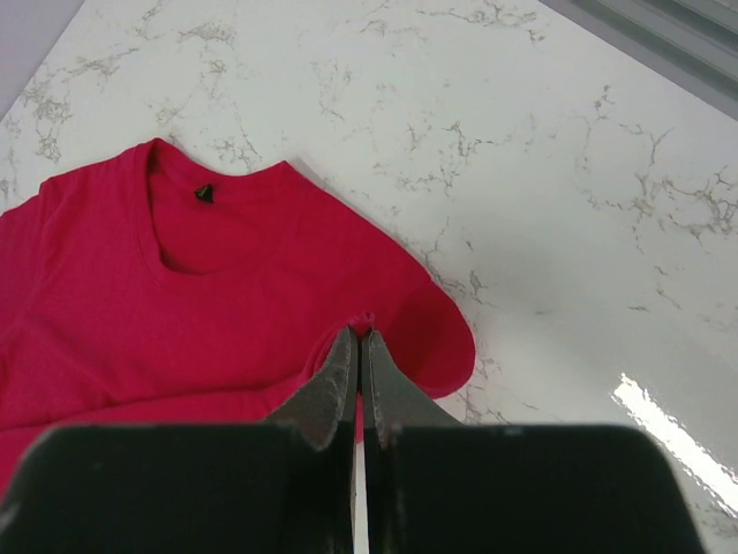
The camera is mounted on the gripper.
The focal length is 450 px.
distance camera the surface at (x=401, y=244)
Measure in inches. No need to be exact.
11 in.
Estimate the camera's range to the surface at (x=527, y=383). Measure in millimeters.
238 mm.
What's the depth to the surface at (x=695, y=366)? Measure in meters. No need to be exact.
0.21 m.
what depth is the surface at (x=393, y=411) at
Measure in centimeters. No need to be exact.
8 cm.
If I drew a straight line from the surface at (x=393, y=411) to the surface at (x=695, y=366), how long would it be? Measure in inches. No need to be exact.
8 in.
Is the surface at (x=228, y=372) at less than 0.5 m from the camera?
Yep.
